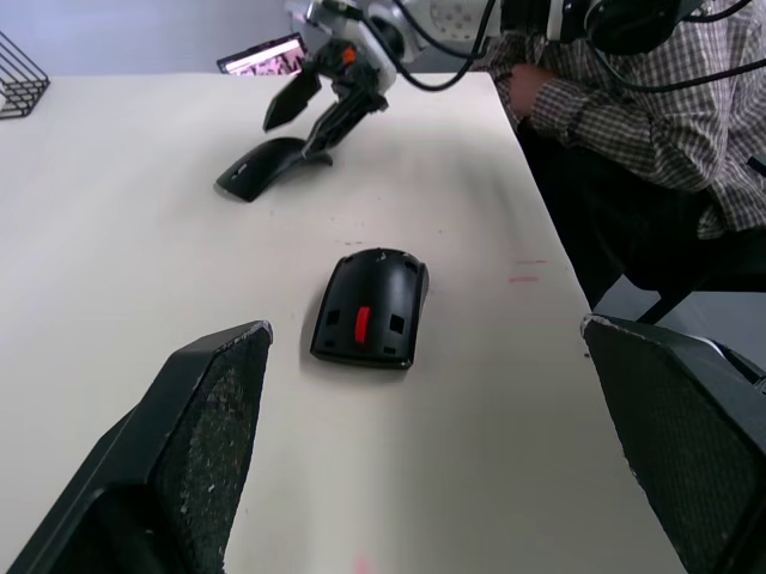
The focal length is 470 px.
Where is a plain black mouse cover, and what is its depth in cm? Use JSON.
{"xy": [368, 319], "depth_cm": 25.5}
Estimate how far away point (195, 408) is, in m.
0.065
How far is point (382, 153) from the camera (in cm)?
47.4
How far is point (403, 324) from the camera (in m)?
0.259
